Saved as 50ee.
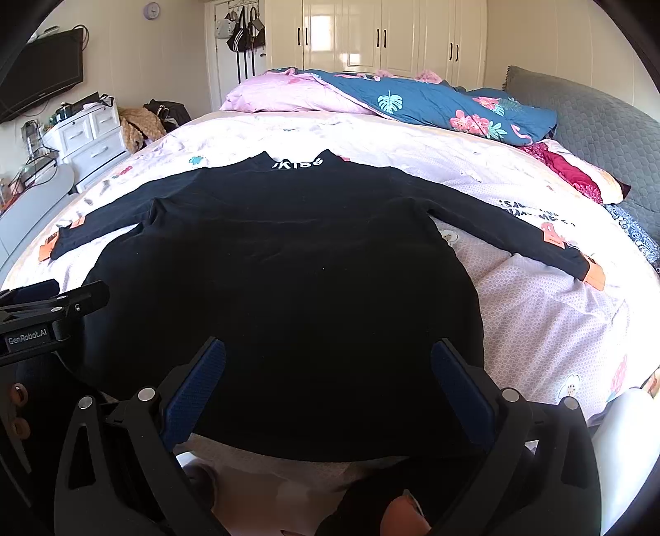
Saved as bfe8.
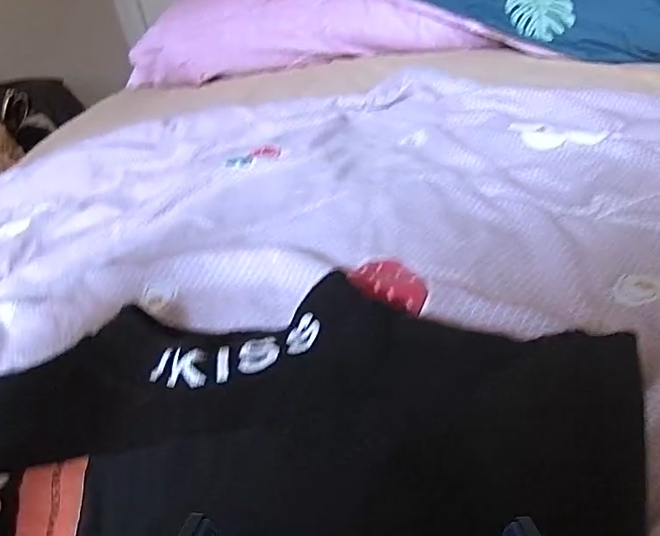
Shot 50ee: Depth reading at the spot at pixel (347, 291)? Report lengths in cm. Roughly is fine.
around 20cm
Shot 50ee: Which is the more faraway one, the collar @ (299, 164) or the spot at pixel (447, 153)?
the spot at pixel (447, 153)
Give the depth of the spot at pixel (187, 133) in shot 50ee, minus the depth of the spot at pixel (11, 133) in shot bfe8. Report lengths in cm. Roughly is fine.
-97cm
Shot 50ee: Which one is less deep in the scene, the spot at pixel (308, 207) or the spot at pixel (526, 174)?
the spot at pixel (308, 207)
